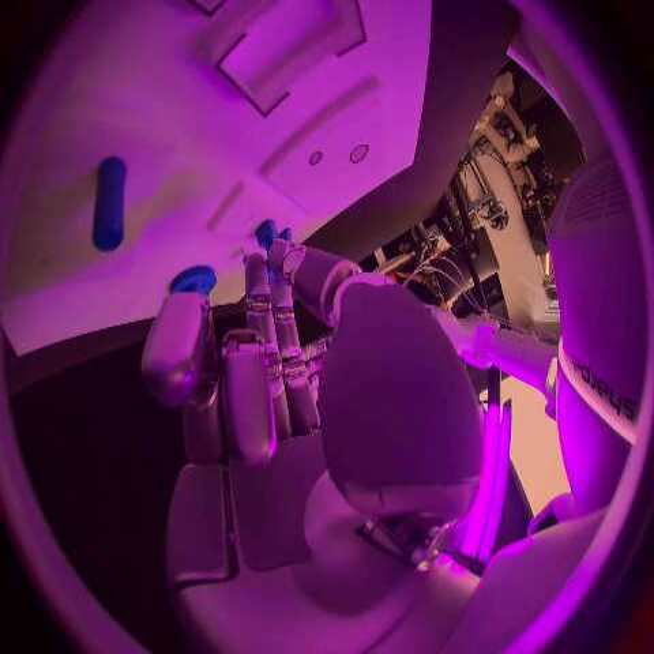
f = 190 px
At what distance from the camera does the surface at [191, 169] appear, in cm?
8.9 cm
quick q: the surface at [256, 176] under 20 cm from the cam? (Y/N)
Y
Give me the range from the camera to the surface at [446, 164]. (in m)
0.249 m
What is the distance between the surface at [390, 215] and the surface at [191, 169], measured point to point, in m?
0.412 m
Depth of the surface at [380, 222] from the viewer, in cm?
40.5 cm
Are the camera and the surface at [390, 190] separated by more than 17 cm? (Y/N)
Y
